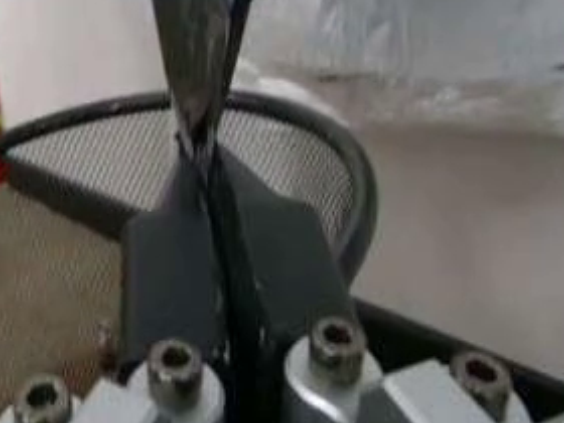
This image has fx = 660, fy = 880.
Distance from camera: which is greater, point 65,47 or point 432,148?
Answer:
point 65,47
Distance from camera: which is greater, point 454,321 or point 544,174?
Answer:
point 454,321
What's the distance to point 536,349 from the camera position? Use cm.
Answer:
51.4
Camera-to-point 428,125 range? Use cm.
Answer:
50.3
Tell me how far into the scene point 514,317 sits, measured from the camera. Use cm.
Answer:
51.7
